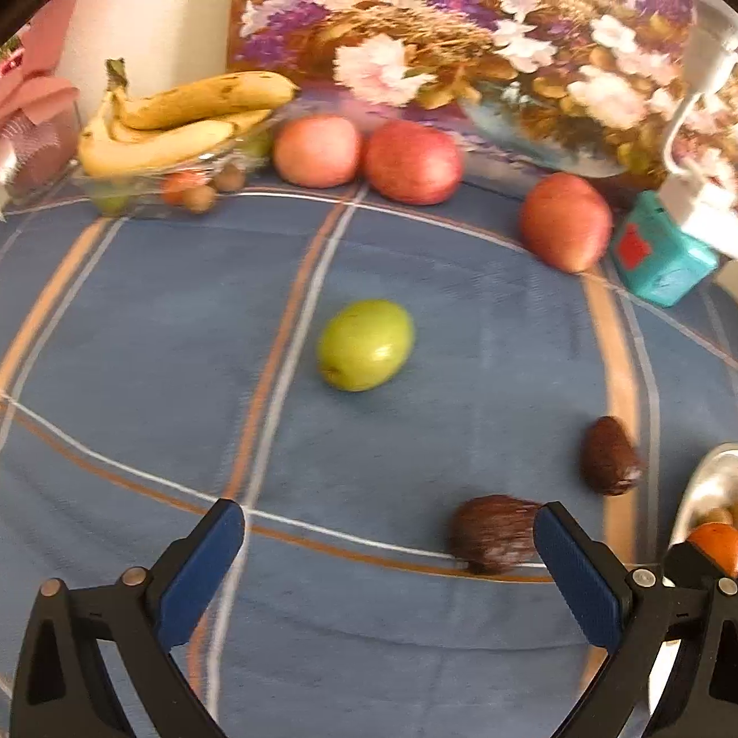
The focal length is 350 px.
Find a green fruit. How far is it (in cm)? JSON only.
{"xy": [366, 345], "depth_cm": 15.2}
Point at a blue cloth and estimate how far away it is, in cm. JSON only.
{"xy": [153, 341], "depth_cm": 17.0}
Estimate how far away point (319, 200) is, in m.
0.232
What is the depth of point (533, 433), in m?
0.176
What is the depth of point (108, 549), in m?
0.121
